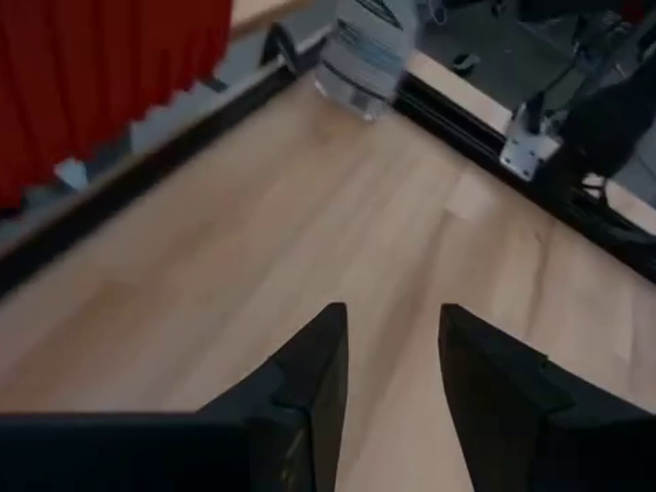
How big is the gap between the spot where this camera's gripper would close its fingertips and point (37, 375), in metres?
0.29

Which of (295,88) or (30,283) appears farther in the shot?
(295,88)

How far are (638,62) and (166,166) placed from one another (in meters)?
0.51

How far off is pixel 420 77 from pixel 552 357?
43.2 cm

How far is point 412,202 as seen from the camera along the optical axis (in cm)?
50.8

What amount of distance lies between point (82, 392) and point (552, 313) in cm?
45.6

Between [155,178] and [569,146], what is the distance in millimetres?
489

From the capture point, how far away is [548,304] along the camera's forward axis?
19.31 inches

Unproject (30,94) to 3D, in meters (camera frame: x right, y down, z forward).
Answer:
(-0.187, -0.095, 0.294)

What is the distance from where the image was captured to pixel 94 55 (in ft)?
1.06

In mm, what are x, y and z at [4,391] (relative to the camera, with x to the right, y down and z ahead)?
(-201, 91, 290)

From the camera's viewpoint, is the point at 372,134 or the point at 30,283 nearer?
the point at 30,283

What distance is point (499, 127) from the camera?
645 mm

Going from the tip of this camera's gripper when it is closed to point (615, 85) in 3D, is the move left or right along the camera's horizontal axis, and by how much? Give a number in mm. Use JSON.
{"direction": "right", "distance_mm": 305}

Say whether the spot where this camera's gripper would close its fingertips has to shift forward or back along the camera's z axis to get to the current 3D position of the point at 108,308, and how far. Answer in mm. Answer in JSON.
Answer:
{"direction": "forward", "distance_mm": 230}

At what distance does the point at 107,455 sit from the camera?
0.04 metres

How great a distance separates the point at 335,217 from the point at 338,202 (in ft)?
0.07

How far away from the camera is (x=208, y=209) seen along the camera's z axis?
41.5 cm

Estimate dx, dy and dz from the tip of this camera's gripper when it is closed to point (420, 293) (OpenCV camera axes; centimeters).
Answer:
(7.4, 2.7, 33.1)

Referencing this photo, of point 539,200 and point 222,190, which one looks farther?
point 539,200

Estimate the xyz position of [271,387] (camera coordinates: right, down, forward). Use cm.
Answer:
(-0.8, 2.1, 6.5)

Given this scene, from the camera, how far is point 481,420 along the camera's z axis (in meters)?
0.08

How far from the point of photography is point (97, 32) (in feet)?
1.01

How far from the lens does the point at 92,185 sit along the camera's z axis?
0.38 m

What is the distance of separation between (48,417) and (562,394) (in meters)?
0.06

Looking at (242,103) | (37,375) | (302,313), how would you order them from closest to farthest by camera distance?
(37,375)
(302,313)
(242,103)

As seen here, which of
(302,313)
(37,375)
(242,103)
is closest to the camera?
(37,375)
